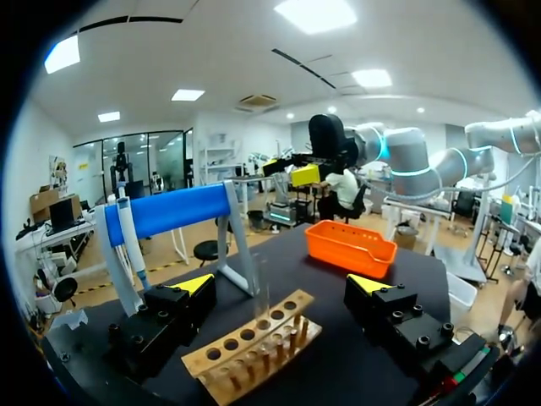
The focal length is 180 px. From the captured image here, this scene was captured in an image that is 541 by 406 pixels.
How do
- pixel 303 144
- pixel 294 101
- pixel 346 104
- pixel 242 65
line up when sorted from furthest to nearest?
pixel 303 144 > pixel 294 101 > pixel 346 104 > pixel 242 65

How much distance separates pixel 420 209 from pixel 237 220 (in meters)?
1.616

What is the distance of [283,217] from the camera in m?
2.843

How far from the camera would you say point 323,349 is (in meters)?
0.251

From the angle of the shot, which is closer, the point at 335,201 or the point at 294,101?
the point at 335,201

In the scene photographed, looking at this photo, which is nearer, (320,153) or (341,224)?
(320,153)

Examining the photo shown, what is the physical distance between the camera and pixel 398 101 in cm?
260.9

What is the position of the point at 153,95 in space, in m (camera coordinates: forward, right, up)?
(2.364, -2.523, 2.338)

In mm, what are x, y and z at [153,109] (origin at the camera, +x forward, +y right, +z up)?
(3100, -3115, 2529)

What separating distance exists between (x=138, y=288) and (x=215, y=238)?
4.656ft

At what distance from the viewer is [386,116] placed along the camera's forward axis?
3836 mm

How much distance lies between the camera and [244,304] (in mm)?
378

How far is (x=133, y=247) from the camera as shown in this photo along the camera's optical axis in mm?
208

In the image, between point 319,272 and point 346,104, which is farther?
point 346,104

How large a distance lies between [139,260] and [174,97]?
13.172ft

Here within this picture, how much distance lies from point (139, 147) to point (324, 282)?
19.594 feet

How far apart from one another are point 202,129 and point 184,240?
10.644ft

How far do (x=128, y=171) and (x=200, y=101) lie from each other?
2370 mm

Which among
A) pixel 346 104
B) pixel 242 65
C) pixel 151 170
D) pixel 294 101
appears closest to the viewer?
pixel 242 65

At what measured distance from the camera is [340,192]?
2.310 metres

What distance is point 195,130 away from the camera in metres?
4.138

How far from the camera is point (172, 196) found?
0.291 meters

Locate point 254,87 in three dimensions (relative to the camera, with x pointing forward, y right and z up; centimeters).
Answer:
(295.7, -50.0, 248.4)
